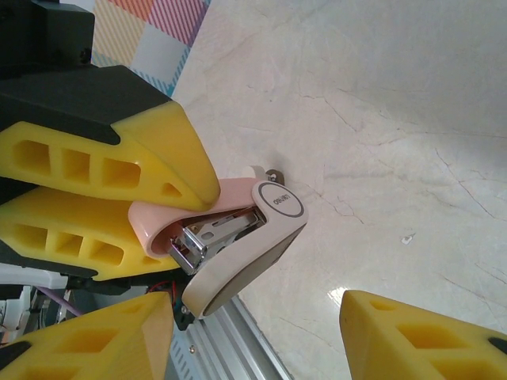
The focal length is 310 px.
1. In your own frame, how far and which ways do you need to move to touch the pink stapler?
0.7 centimetres left, 1.7 centimetres up, 0.6 centimetres forward.
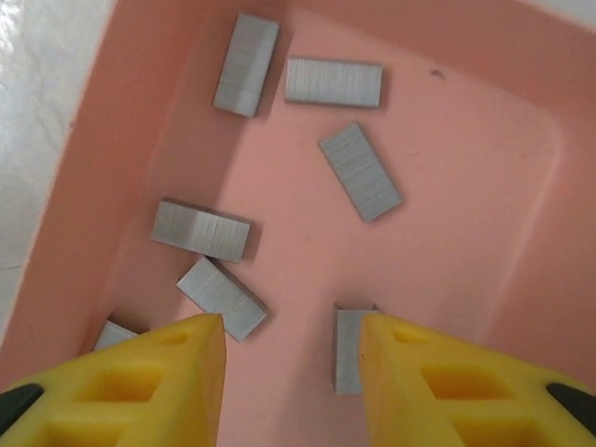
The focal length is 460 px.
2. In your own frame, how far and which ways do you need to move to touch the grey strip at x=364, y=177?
2.1 centimetres right, 1.3 centimetres up, 4.8 centimetres forward.
